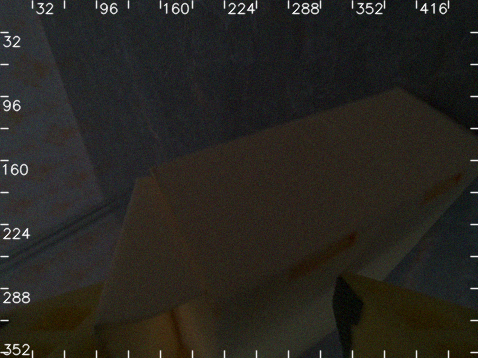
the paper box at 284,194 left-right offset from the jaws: Right: 12 millimeters.
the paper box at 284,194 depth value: 84 millimeters.
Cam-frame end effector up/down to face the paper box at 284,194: Up.
